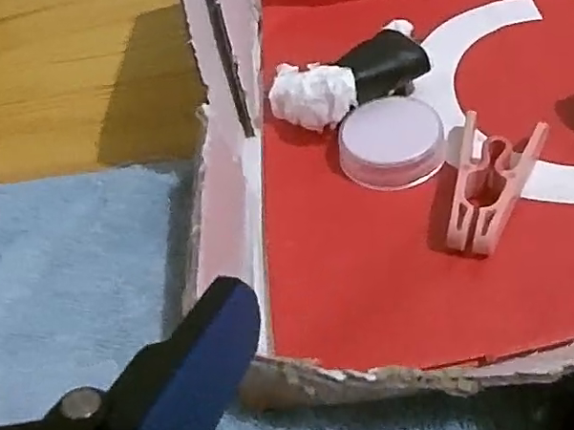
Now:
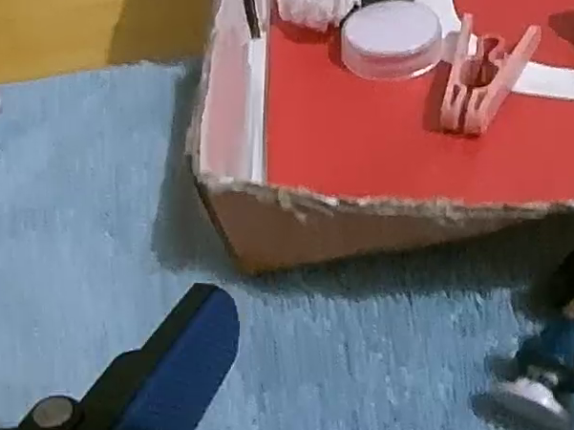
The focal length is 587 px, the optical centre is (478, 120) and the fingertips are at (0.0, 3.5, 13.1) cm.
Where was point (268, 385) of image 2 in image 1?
out of view
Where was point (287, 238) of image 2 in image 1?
[296, 395]
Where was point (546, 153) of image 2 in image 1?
[557, 270]
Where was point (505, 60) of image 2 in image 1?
[513, 169]
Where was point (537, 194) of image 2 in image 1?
[549, 325]
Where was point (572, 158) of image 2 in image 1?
out of view
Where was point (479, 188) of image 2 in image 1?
[489, 320]
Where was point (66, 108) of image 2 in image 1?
[58, 217]
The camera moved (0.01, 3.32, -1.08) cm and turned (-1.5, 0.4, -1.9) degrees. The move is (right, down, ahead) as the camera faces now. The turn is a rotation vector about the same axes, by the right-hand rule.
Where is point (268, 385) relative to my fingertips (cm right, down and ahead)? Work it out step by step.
In image 1: out of view, so can't triangulate
Estimated depth ≈ 13.9 cm
Right of the camera ≈ -5.6 cm
Down from the camera ≈ 7.1 cm
Offset = (right, down, depth) - fingertips = (-5.6, 7.1, 13.9) - (0.0, 3.5, 13.1) = (-5.6, 3.6, 0.8) cm
Would the fingertips close on that exact spot? no
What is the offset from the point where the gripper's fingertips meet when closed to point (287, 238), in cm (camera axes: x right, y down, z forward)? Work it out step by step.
In image 1: (296, 395)
Lens distortion: too large to triangulate
Estimated depth ≈ 14.1 cm
Right of the camera ≈ -4.8 cm
Down from the camera ≈ 3.0 cm
Offset = (right, down, depth) - fingertips = (-4.8, 3.0, 14.1) - (0.0, 3.5, 13.1) = (-4.8, -0.5, 1.0) cm
Would the fingertips close on that exact spot? maybe
